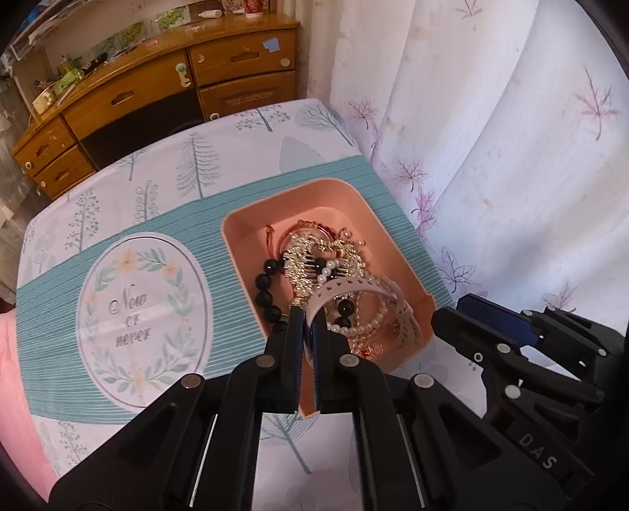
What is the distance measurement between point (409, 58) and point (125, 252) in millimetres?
485

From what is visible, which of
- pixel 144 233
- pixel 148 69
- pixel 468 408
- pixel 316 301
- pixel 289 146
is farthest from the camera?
pixel 148 69

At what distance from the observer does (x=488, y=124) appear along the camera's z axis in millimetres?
201

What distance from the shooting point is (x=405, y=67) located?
287mm

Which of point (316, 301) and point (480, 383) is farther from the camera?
point (480, 383)

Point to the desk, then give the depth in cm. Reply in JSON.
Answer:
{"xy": [164, 169], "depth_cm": 28.8}

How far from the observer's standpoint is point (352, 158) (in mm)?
303

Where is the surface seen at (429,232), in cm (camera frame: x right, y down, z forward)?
(20.5, -2.5, 37.3)

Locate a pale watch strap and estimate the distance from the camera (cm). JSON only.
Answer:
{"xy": [346, 285], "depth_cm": 12.6}

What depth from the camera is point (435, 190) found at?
39.6cm

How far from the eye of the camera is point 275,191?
273 millimetres

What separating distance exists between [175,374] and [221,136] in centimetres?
31.6

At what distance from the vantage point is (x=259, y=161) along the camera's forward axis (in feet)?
0.965

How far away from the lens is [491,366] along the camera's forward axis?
74mm

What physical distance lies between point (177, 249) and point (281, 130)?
22.2cm

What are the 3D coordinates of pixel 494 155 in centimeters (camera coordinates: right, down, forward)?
(21.9, -10.9, 20.6)

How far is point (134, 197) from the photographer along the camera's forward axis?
26.6 cm

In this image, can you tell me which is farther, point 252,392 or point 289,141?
point 289,141

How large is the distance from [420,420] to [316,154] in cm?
30.7
